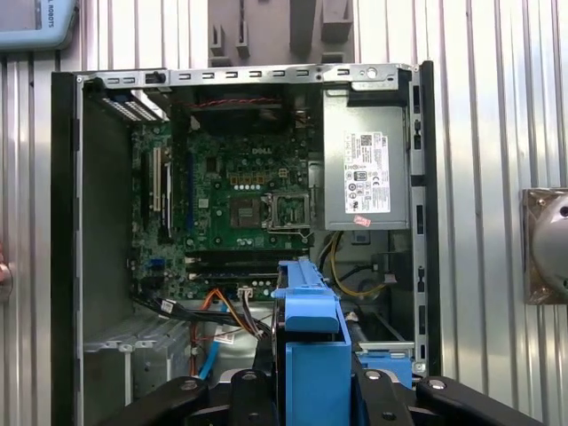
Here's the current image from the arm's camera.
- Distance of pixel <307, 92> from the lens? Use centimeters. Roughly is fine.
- The camera is 35 centimetres from pixel <307, 92>.
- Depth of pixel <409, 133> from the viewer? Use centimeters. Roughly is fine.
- Estimated at 33 centimetres.
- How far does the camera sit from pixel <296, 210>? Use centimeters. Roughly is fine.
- Approximately 47 centimetres.
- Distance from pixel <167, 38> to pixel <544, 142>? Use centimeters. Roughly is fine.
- I'd say 56 centimetres.
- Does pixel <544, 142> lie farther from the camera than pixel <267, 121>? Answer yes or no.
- yes
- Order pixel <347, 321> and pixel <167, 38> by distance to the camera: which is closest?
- Pixel <347, 321> is in front.
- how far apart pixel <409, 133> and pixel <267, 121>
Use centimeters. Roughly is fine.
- Close to 15 centimetres.
